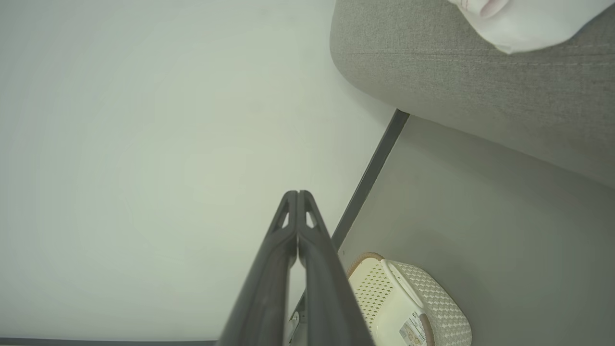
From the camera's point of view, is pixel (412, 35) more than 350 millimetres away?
no
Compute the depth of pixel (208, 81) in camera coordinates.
48.6 centimetres
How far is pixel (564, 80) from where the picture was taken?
12.6 centimetres
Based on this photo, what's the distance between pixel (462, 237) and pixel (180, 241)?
72.0 centimetres
